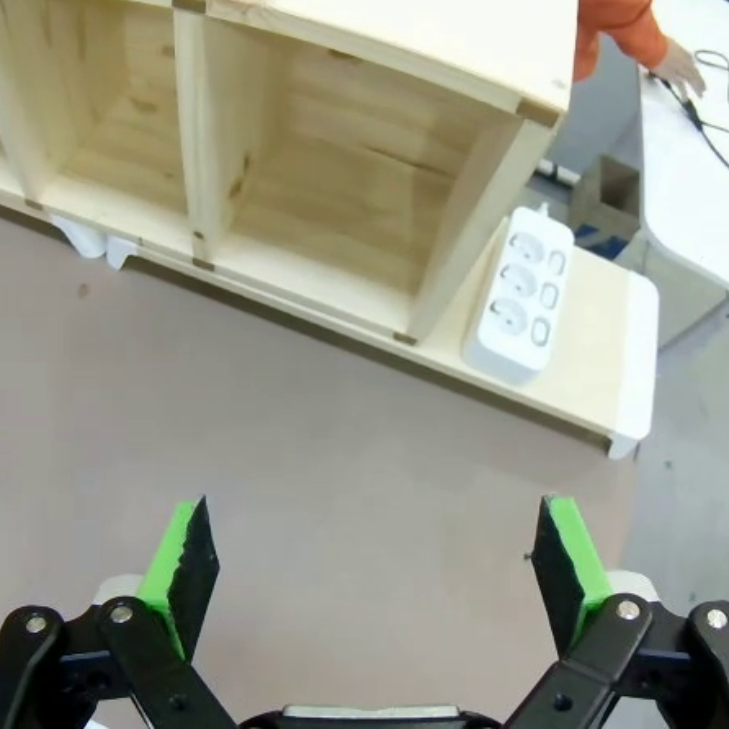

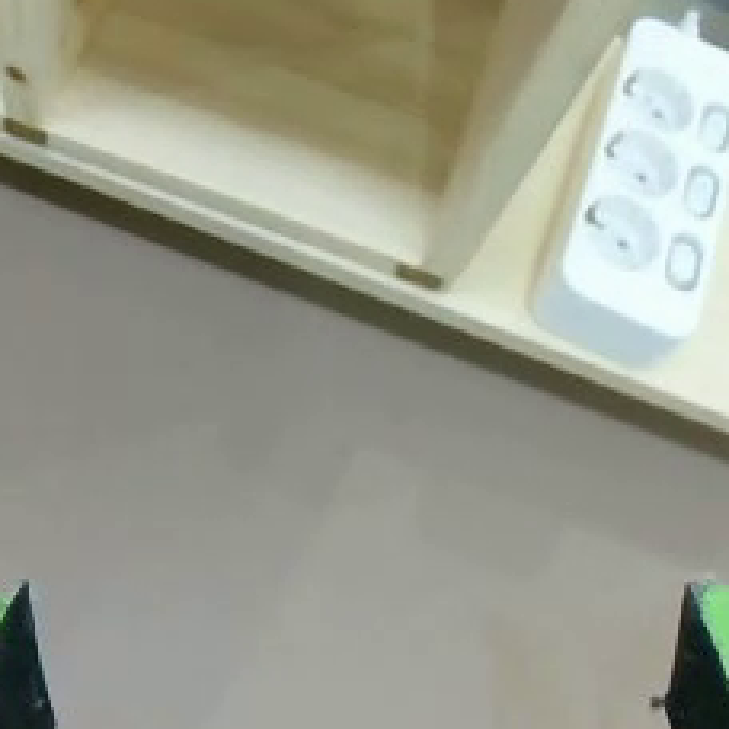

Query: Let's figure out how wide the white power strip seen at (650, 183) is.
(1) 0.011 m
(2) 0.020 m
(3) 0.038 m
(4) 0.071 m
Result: (4)
